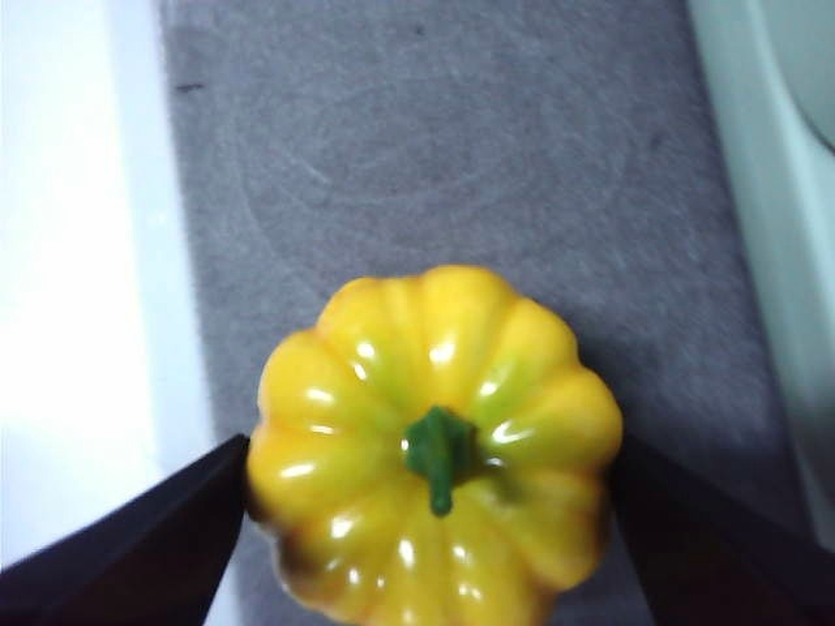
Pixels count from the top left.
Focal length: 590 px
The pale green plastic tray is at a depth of 4.6 inches.
